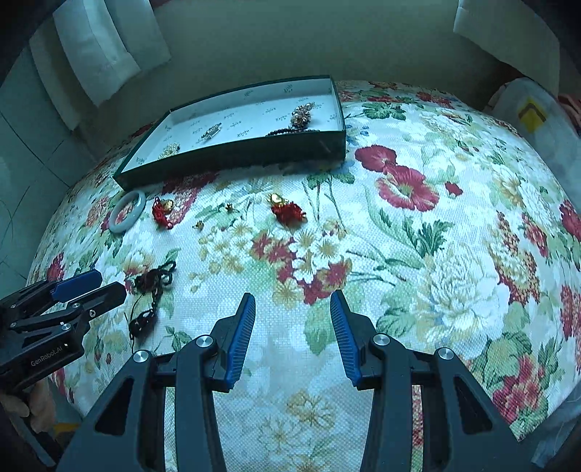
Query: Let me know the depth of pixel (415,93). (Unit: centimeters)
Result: 35.1 centimeters
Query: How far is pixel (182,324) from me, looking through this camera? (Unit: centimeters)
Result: 15.2 centimeters
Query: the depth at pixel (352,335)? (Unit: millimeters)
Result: 82 millimeters
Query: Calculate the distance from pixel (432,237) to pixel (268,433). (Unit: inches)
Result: 7.4 inches
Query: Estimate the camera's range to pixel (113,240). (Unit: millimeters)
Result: 222 millimeters
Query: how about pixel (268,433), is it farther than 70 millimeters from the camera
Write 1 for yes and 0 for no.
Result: 1
